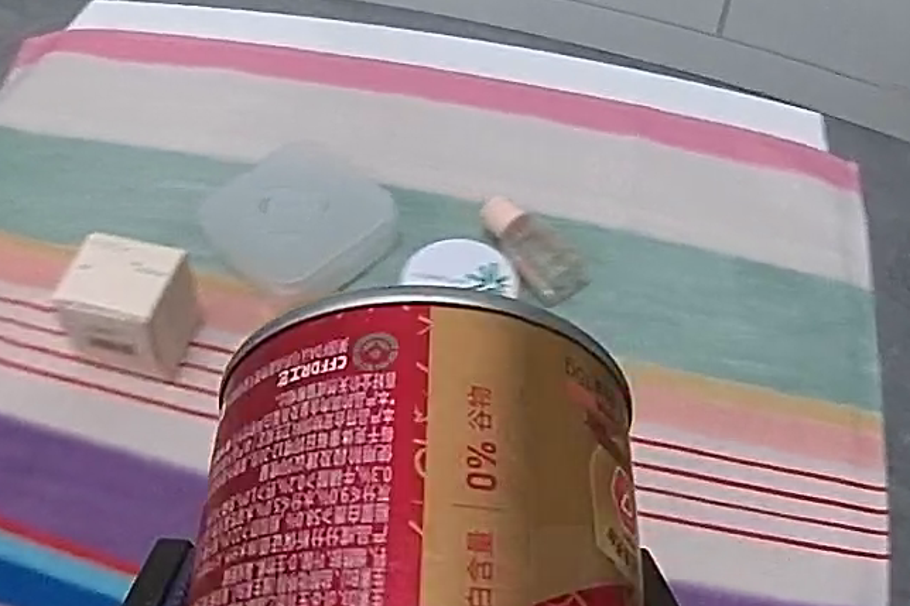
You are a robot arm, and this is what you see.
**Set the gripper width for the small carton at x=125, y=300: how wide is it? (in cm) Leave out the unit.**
6.8

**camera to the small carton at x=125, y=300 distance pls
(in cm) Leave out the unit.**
37.4

